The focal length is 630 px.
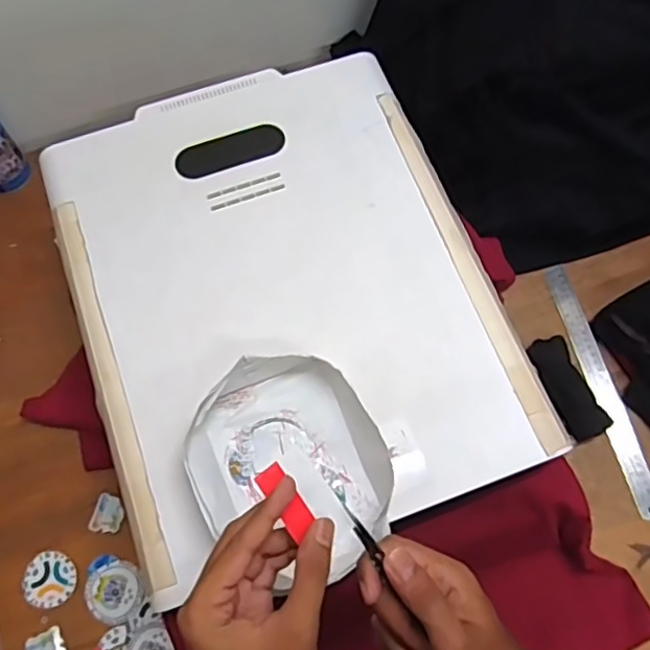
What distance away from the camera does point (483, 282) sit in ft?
2.098

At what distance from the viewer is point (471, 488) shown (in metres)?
0.566

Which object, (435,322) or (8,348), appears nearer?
(435,322)

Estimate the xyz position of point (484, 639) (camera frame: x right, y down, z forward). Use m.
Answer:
(0.095, 0.187, 0.376)

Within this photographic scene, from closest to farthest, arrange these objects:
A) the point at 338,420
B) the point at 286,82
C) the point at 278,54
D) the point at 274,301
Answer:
the point at 338,420 < the point at 274,301 < the point at 286,82 < the point at 278,54

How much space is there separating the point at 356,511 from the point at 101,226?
1.281 feet

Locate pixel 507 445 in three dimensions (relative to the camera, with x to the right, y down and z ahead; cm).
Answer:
(16.8, 11.1, 58.1)

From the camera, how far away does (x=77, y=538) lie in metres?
0.710

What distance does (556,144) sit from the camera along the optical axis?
67.8 cm

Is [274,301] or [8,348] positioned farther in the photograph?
[8,348]

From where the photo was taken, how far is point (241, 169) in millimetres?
690

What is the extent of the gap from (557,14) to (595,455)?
477 millimetres

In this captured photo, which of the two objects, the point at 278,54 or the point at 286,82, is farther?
the point at 278,54

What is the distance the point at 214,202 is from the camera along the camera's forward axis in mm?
675

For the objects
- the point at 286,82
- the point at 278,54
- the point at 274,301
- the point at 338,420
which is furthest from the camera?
the point at 278,54

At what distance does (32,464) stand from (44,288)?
24.2cm

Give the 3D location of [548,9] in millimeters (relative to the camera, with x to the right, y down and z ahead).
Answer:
(213, -300, 603)

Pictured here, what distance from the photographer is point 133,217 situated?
668 millimetres

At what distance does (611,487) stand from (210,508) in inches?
18.66

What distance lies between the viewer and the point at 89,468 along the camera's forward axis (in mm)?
734

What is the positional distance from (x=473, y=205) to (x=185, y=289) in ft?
1.232

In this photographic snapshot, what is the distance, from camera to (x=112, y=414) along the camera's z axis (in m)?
0.597

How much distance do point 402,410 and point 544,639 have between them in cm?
30.2
